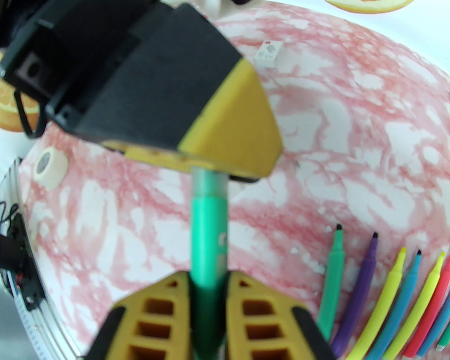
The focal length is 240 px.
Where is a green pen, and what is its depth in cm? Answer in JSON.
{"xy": [336, 258], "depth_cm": 16.3}
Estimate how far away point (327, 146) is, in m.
0.225
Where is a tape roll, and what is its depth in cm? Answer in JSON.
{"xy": [50, 169], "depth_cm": 31.2}
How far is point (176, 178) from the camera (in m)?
0.264
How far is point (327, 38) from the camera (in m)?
0.308
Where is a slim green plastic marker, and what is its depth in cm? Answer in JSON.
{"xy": [210, 185], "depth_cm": 8.3}
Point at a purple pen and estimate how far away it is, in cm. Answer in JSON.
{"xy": [361, 288], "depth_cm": 14.3}
